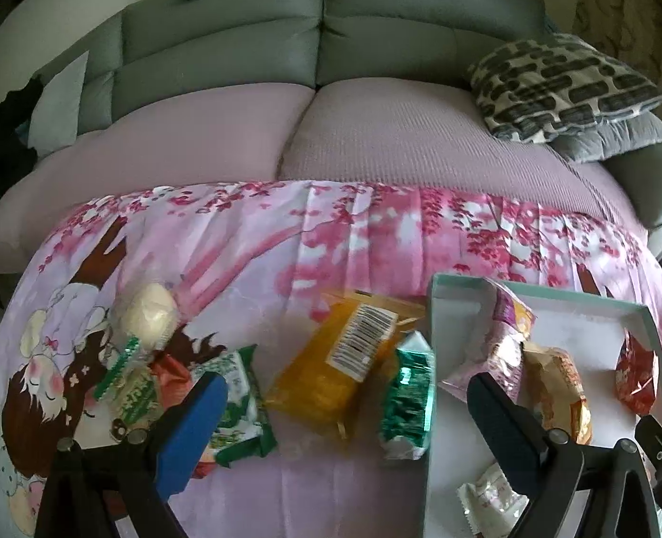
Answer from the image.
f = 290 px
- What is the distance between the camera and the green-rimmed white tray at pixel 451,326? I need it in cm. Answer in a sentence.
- The distance from the camera to the green-rimmed white tray at pixel 451,326 is 22.0cm.
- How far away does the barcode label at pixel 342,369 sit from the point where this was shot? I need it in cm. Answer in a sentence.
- Along the camera's viewing axis, the barcode label at pixel 342,369 is 15.7cm out.
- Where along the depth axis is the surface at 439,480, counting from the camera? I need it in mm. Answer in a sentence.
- The distance from the camera to the surface at 439,480 is 145mm.
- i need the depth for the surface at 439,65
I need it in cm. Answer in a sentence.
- The camera sees the surface at 439,65 at a depth of 64.6cm.
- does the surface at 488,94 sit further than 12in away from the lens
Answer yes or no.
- Yes
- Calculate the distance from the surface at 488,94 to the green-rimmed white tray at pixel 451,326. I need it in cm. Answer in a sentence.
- Taking depth into account, the surface at 488,94 and the green-rimmed white tray at pixel 451,326 are 50.1cm apart.
